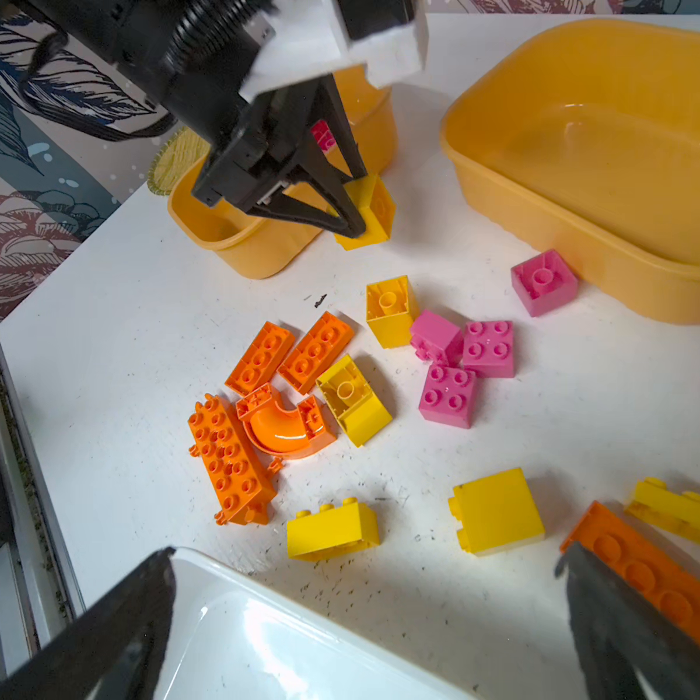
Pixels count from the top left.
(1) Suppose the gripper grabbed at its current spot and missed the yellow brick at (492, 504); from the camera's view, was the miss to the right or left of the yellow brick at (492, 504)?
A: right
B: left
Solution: B
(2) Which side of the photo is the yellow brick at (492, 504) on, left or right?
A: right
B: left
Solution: A
